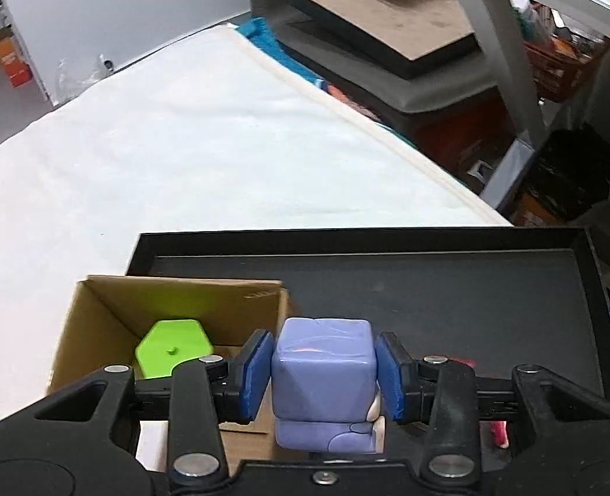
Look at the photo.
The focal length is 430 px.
Question: Which of the spot at pixel (355, 98) and the spot at pixel (17, 68) is at the greater distance from the camera?
Answer: Looks like the spot at pixel (17, 68).

Question: Which of the spot at pixel (175, 290) and the spot at pixel (408, 164) is at the greater distance from the camera?
Answer: Looks like the spot at pixel (408, 164).

Question: Which of the spot at pixel (554, 385) and the spot at pixel (488, 131) is at the greater distance from the camera?
Answer: Looks like the spot at pixel (488, 131).

Question: Measure the straight-line distance from the spot at pixel (408, 164) to the spot at pixel (175, 290). I need it in centimeters.
Answer: Just about 26.6 centimeters.

Question: Work out how far the spot at pixel (195, 274) is from the camera's viewpoint. I need it in centimeters.
Answer: The spot at pixel (195, 274) sits about 37.9 centimeters away.

